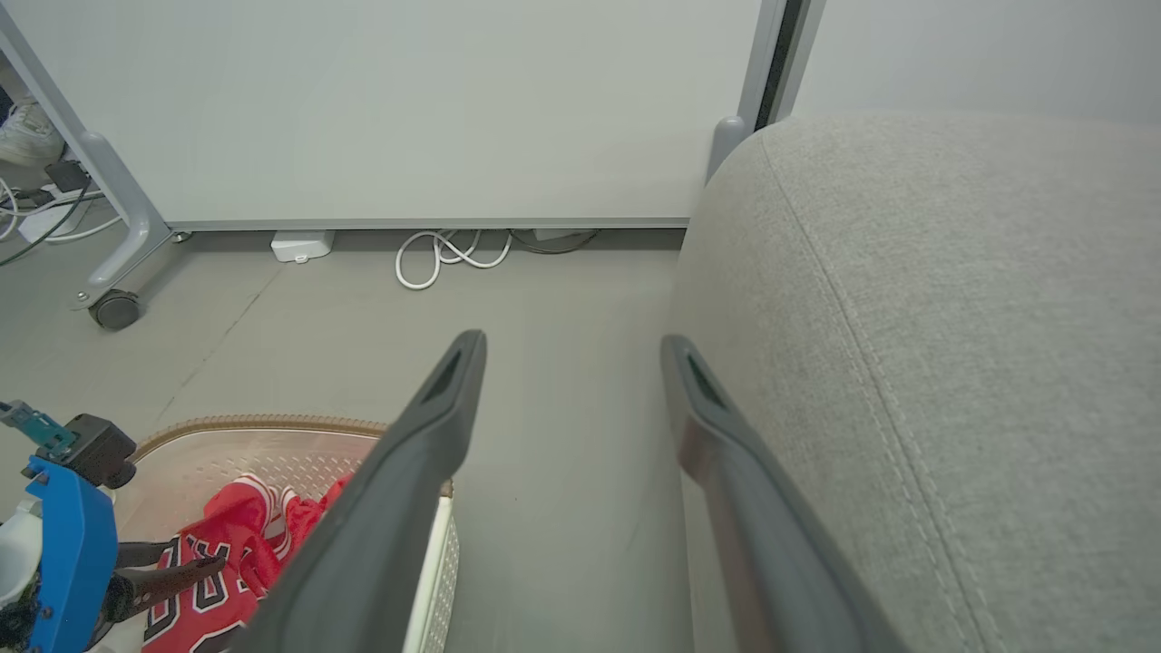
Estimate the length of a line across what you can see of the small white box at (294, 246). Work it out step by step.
Physical size ≈ 9.7 cm
Edge pixels: (271, 246), (331, 246)
Size in the image = 331 − 271 = 60 px
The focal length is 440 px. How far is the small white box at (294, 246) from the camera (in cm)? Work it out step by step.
Distance from the camera = focal length × physical size ÷ size in the image = 440 × 9.7 ÷ 60 = 71.1 cm
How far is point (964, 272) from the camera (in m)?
0.184
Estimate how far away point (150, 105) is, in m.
0.586
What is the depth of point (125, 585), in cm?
24.4
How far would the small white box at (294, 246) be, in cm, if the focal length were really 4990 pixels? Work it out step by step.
Distance from the camera = focal length × physical size ÷ size in the image = 4990 × 9.7 ÷ 60 = 806.7 cm
